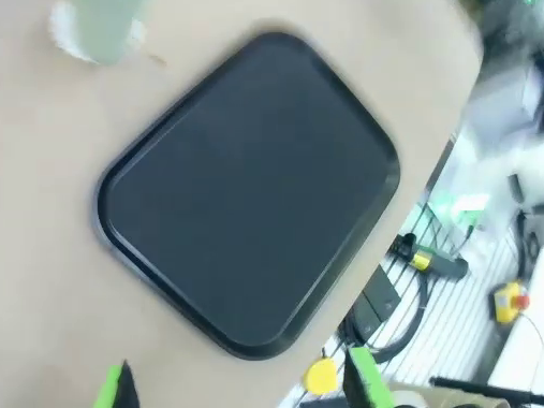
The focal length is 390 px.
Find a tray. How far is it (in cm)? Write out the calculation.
Pixel: (249, 190)
Opposite edges: (171, 107), (338, 275)
Size in pixels = sqrt((338 - 171)^2 + (275 - 107)^2) = 237 px
Physical size: about 26.0 cm
Distance from the camera = focal length * physical size / size in pixels = 390 * 26.0 / 237 = 42.8 cm
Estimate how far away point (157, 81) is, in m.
0.38
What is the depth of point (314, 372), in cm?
57.7
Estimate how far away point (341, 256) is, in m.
0.45
